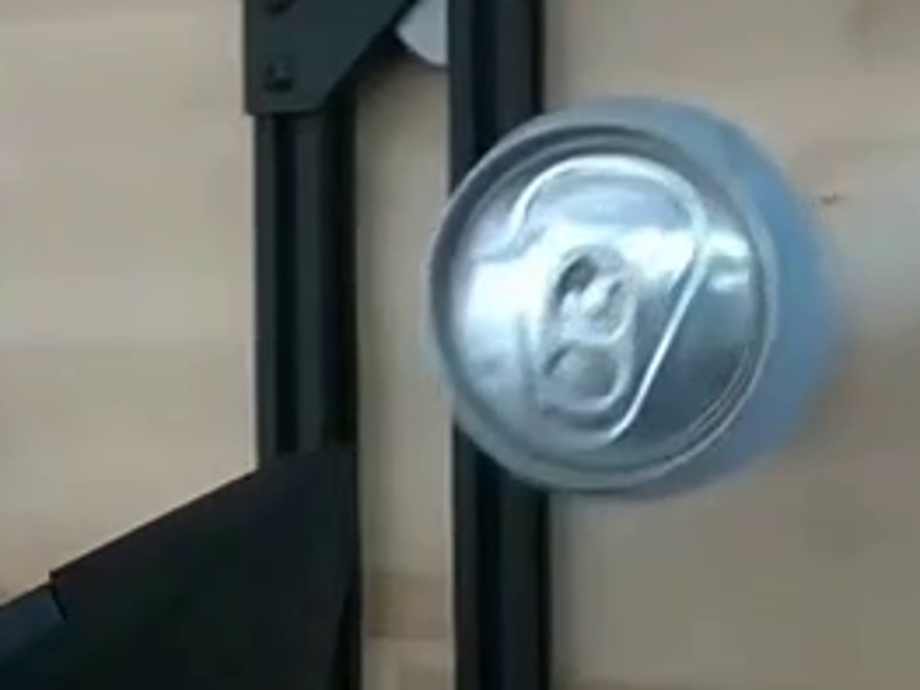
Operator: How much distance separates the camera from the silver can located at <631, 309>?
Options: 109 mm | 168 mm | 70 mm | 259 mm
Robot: 168 mm
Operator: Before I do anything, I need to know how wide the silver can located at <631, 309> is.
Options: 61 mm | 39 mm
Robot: 61 mm
